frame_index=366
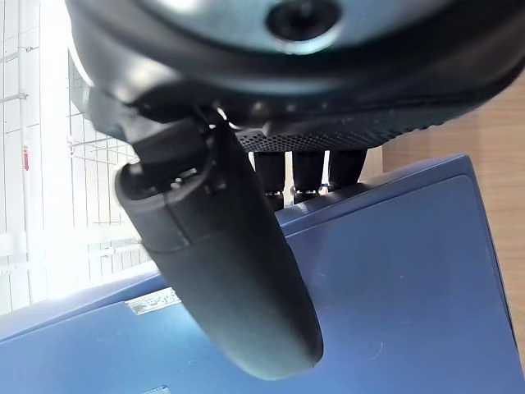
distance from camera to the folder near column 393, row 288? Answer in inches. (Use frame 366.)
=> 4.6 inches or so.
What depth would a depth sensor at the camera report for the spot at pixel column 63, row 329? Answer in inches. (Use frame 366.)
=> 4.8 inches, roughly.
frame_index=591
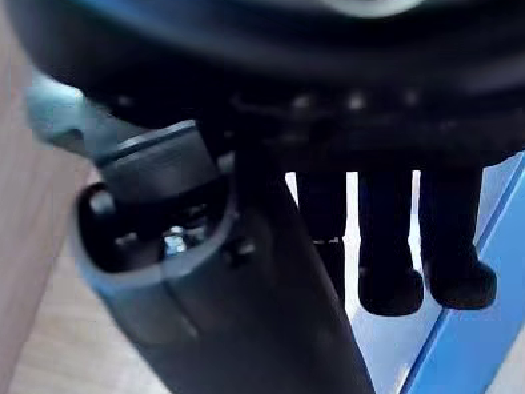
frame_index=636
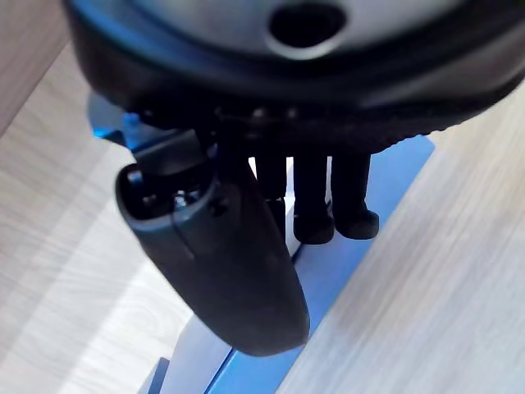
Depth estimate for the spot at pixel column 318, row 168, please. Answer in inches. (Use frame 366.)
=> Somewhere near 5.0 inches.
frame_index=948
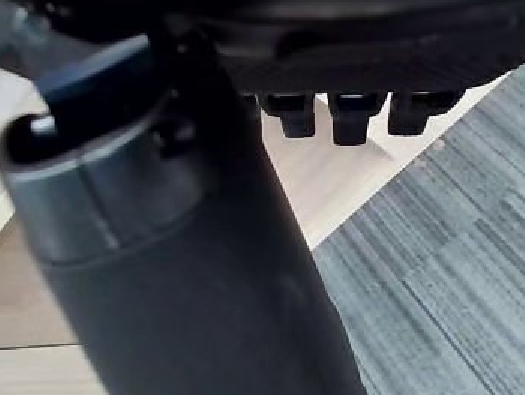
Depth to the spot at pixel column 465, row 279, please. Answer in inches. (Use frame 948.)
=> Around 23.0 inches.
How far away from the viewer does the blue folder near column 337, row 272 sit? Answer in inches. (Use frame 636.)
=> Roughly 6.4 inches.
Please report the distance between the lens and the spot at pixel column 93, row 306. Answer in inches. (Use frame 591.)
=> Maybe 18.0 inches.
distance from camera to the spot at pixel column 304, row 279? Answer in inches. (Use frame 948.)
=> The depth is 2.6 inches.
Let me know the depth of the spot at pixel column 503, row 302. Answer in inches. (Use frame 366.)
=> It's roughly 4.8 inches from the lens.
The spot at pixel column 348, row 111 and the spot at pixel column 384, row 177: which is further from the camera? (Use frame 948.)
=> The spot at pixel column 384, row 177 is further away.
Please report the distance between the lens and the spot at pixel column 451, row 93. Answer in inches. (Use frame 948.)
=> I'd estimate 4.2 inches.
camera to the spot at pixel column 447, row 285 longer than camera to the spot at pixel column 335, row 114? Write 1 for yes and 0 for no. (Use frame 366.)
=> 1
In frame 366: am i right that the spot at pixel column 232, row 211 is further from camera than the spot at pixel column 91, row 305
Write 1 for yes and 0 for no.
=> 0
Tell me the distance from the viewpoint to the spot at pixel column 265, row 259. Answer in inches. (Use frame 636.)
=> 2.6 inches or so.
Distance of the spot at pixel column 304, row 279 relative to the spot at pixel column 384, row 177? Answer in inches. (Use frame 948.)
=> Somewhere around 23.9 inches.
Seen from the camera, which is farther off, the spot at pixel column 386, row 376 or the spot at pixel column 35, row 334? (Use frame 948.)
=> My answer is the spot at pixel column 386, row 376.
